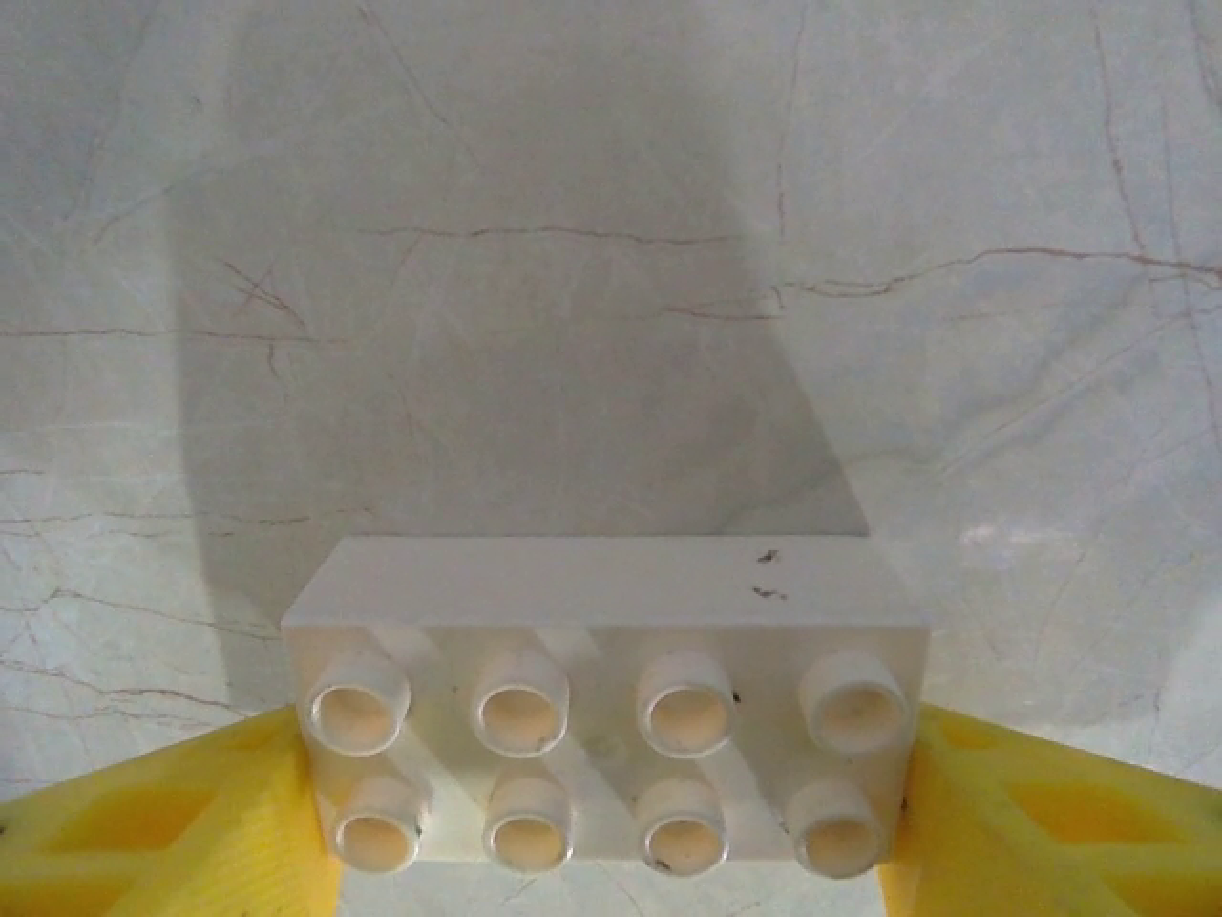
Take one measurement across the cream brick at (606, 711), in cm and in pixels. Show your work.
Real size: about 3.5 cm
Opposite edges: (606, 539), (606, 858)
Size in the image = 858 - 539 = 319 px
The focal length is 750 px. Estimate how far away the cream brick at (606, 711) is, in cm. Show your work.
Depth = focal length * real size / size in the image = 750 * 3.5 / 319 = 8.2 cm
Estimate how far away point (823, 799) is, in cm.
7.7
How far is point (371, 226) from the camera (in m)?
0.078
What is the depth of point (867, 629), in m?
0.073
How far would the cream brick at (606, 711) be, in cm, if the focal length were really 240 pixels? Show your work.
Depth = focal length * real size / size in the image = 240 * 3.5 / 319 = 2.6 cm
